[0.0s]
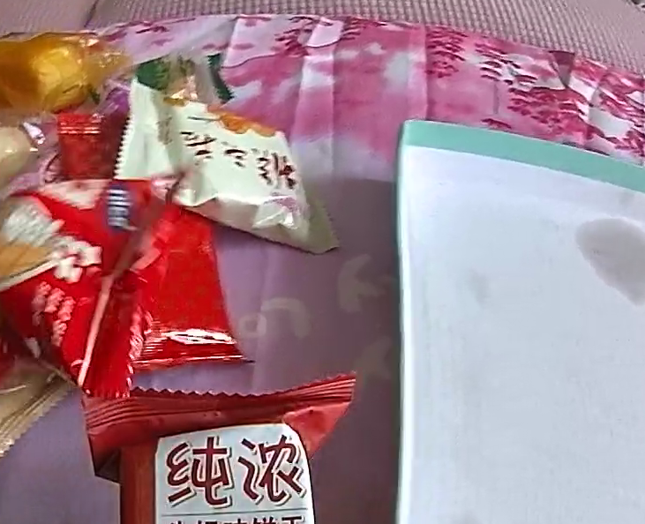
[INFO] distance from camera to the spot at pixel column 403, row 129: 0.222m
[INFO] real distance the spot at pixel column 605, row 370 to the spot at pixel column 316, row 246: 0.123m
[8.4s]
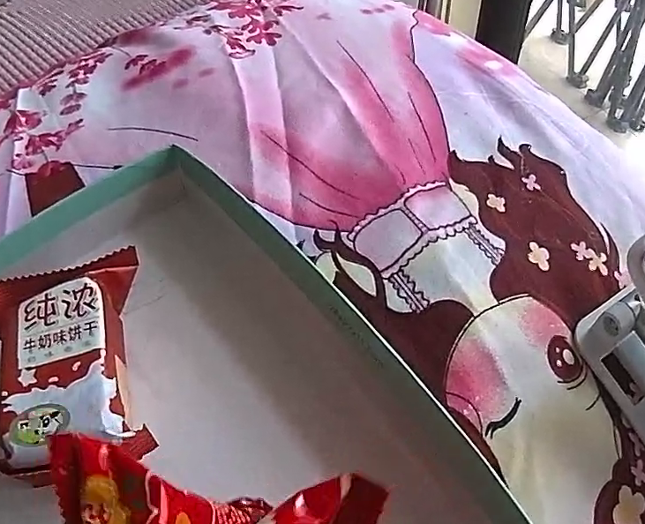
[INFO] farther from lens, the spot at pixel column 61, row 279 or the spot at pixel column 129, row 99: the spot at pixel column 129, row 99
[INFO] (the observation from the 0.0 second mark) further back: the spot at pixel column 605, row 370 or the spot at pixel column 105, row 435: the spot at pixel column 605, row 370
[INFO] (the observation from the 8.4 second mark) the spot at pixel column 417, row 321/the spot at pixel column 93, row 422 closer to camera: the spot at pixel column 93, row 422
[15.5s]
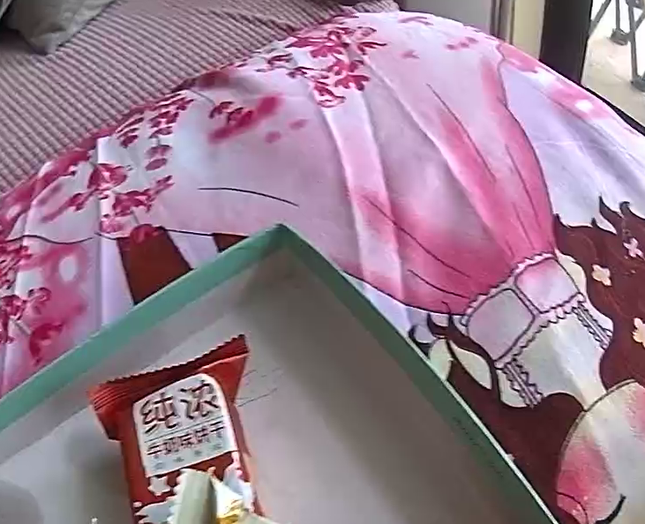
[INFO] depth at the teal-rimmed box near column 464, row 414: 0.163m
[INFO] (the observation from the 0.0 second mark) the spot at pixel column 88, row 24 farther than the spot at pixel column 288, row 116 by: 0.177m
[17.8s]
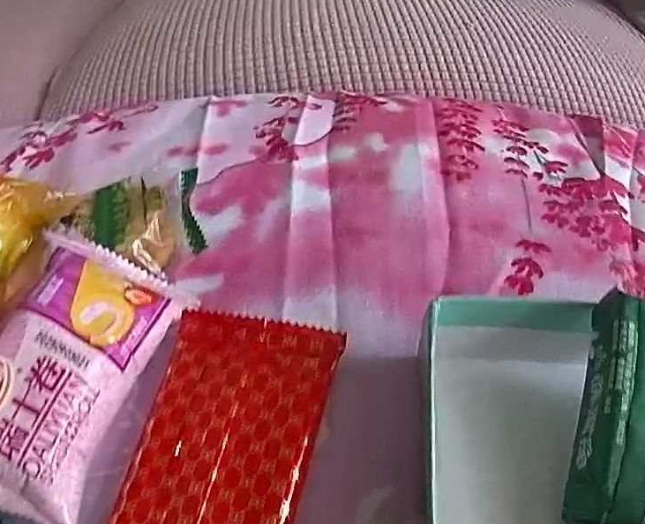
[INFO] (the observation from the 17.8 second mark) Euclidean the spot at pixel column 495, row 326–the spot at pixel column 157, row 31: 0.355m
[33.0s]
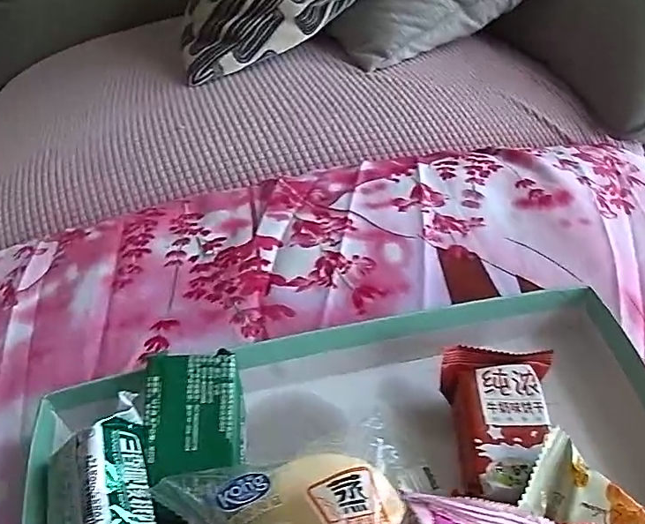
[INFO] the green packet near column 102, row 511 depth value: 0.163m
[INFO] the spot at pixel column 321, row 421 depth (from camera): 0.245m
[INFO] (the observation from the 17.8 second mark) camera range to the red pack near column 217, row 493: 0.144m
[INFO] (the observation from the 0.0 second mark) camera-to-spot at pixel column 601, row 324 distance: 0.201m
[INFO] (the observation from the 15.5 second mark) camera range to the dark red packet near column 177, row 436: 0.167m
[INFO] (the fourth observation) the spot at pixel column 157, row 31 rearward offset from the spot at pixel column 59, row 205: 0.178m
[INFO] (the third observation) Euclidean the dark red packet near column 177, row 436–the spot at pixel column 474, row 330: 0.121m
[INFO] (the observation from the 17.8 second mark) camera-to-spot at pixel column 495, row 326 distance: 0.177m
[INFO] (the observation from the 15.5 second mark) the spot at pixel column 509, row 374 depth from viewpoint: 0.196m
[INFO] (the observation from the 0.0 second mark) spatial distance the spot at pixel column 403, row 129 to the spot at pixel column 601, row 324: 0.110m
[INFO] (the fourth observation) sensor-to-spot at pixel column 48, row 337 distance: 0.153m
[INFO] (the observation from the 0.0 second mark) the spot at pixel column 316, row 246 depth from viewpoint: 0.217m
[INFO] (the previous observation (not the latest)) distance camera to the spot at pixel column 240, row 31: 0.384m
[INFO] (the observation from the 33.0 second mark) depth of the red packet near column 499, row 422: 0.214m
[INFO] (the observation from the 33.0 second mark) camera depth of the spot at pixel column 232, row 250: 0.345m
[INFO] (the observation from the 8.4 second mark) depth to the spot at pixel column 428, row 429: 0.154m
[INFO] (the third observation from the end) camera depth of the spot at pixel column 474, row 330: 0.210m
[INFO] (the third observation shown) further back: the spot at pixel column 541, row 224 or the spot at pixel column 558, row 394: the spot at pixel column 541, row 224
